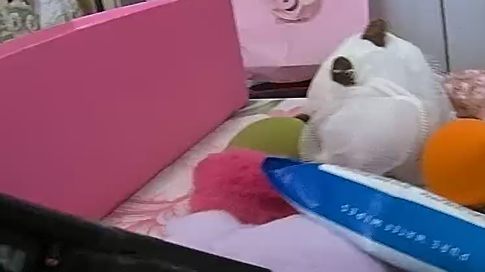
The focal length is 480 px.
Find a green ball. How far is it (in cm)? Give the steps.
Location: (275, 136)
Edges: (243, 129), (299, 139)
Size in pixels = sqrt((299 - 243)^2 + (139 - 129)^2) = 57 px
True size: about 3.2 cm
Depth = focal length * true size / size in pixels = 480 * 3.2 / 57 = 26.9 cm
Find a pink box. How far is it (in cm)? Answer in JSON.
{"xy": [67, 116], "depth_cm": 23.9}
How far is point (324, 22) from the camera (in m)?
0.893
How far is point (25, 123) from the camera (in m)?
0.214
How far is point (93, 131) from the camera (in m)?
0.259
